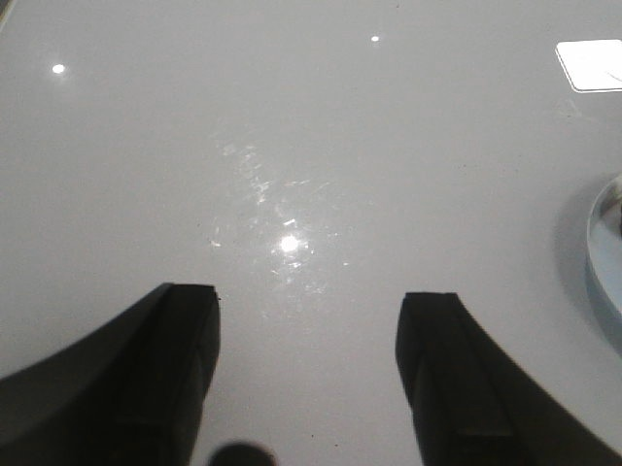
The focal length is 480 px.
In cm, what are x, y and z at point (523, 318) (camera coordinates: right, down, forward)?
(15.0, 7.6, 34.0)

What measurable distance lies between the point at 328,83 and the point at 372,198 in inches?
5.94

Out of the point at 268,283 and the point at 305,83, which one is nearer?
the point at 268,283

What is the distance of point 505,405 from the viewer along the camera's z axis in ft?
0.25

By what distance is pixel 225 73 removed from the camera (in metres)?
0.51

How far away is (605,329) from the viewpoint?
33.3 cm

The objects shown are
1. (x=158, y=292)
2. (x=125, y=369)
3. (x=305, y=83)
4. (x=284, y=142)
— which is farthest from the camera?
(x=305, y=83)

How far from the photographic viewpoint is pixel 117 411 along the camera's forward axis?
0.250 ft

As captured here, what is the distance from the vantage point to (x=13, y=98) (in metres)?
0.50

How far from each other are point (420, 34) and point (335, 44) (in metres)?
0.09

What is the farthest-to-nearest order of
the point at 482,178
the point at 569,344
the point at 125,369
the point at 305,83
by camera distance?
the point at 305,83 → the point at 482,178 → the point at 569,344 → the point at 125,369

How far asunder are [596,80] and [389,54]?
0.20 metres

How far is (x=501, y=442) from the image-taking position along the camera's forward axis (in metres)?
0.07

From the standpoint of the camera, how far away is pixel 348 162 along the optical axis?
0.43m

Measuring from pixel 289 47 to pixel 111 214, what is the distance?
0.26 m

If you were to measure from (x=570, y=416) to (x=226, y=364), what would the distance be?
0.29m

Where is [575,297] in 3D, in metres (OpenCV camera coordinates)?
(0.190, 0.062, 0.347)

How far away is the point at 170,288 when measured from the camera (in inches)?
4.22

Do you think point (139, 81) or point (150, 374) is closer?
point (150, 374)

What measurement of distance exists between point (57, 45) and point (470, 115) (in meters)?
0.46

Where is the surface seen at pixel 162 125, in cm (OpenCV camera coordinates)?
(-14.5, -8.4, 46.6)

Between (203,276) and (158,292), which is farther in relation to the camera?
(203,276)

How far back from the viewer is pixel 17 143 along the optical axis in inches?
18.19
